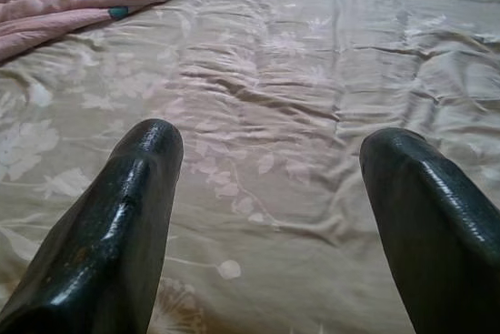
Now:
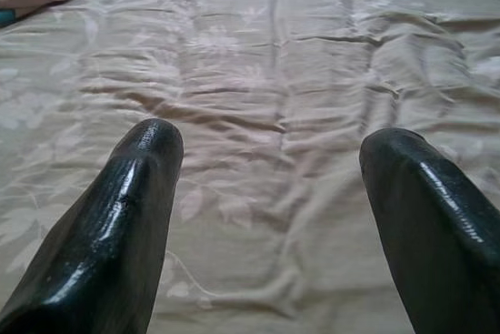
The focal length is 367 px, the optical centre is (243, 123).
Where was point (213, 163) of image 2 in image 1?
[282, 137]
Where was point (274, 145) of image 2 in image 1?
[330, 129]
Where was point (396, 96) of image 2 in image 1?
[437, 103]
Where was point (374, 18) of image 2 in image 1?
[425, 35]
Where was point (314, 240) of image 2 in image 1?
[356, 198]
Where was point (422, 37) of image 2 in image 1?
[467, 55]
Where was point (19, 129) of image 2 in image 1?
[137, 98]
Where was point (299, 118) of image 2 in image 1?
[351, 111]
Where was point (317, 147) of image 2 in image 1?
[365, 134]
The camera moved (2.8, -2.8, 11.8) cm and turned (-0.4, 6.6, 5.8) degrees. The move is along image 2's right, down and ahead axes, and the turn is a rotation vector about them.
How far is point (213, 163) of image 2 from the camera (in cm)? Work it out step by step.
Same point in image 1: (282, 137)
Lens distortion: small
Without the rotation = (282, 137) rotated by (0.4, -6.6, -5.8) degrees = (241, 133)
Shift in y = 133 - 163 = -30 px
Pixels from centre = 133 - 123 = 10 px
Depth = (focal length × move down - pixels from centre × move ahead) / shift = (367 × (-2.8) - 10 × 11.8) / (-30) = (-1027.6 - 118) / (-30) = -1145.6 / (-30) = 38.2 cm
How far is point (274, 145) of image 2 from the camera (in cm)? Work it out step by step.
Same point in image 1: (330, 129)
Lens distortion: small
Without the rotation = (330, 129) rotated by (0.4, -6.6, -5.8) degrees = (286, 120)
Shift in y = 120 - 145 = -25 px
Pixels from centre = 120 - 123 = -3 px
Depth = (focal length × move down - pixels from centre × move ahead) / shift = (367 × (-2.8) - (-3) × 11.8) / (-25) = (-1027.6 - (-35.4)) / (-25) = -992.2 / (-25) = 39.7 cm
